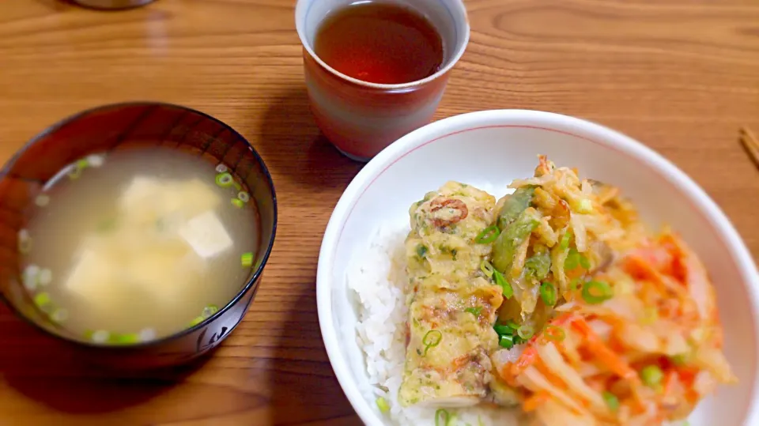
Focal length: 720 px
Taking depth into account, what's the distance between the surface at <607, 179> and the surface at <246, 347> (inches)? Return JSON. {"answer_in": 7}
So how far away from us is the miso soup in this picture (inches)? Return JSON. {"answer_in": 11}
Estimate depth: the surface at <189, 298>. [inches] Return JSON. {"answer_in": 11}
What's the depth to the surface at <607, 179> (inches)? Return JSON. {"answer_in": 13}
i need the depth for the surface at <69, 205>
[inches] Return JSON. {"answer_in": 12}
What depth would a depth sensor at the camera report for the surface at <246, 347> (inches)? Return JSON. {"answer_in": 12}
